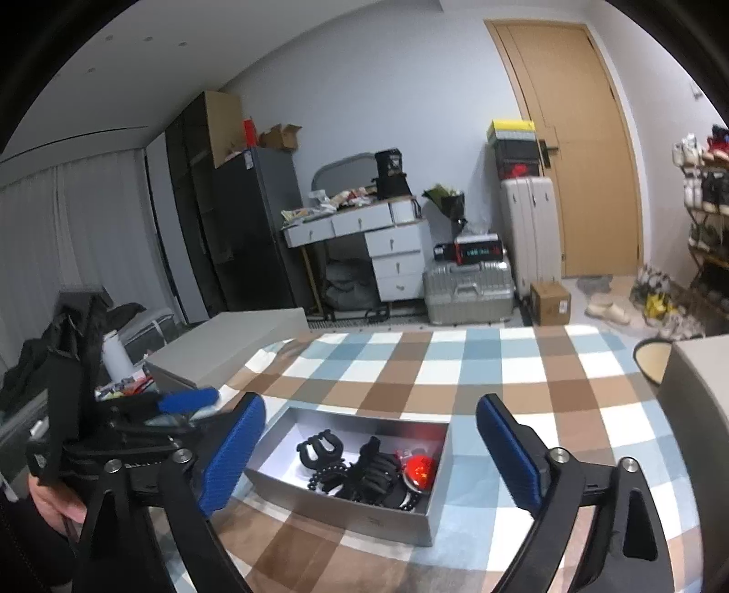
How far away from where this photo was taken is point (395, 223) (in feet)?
5.297

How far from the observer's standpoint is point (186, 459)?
0.201ft

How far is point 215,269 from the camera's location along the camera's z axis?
2350 millimetres

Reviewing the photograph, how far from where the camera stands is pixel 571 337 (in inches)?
15.40

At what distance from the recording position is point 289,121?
1946 mm

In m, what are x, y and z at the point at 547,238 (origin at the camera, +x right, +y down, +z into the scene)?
(0.952, -0.425, 1.277)

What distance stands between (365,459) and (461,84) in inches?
88.14

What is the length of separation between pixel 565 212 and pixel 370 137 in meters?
1.547

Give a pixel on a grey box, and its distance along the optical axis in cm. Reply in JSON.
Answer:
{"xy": [364, 515], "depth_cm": 17.2}

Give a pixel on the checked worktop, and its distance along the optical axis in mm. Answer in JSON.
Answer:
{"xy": [501, 378], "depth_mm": 356}

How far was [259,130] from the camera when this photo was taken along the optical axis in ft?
6.764

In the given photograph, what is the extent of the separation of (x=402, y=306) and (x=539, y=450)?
181.6 centimetres

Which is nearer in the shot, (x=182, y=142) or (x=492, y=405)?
(x=492, y=405)

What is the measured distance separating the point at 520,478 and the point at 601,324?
1478 millimetres

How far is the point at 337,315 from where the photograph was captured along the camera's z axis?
2.082 m

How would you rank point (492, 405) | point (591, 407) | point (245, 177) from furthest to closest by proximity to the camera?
point (245, 177) > point (591, 407) > point (492, 405)

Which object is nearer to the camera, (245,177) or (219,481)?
(219,481)

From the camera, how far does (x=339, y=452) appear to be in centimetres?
25.8

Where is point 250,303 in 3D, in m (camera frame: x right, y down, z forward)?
(-1.071, -0.117, 2.306)
